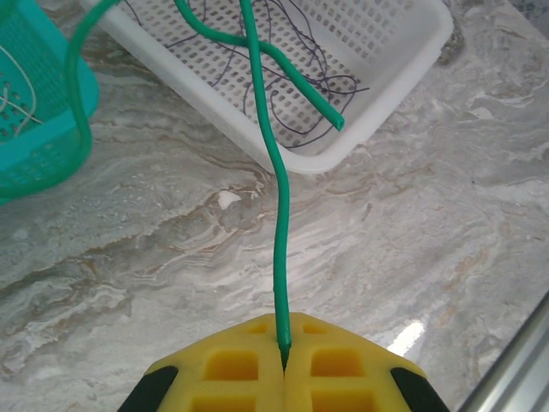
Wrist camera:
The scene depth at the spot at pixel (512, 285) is 36.8 centimetres.
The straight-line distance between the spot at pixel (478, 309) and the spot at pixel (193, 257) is 29.7 centimetres.
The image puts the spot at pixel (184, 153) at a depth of 33.9 centimetres.
